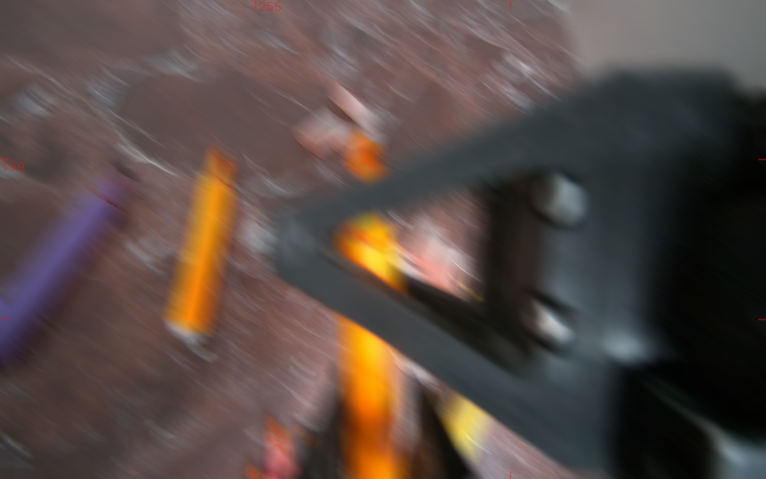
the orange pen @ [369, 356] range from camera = 73 mm.
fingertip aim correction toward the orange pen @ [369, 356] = Left 3 mm, up 28 mm.
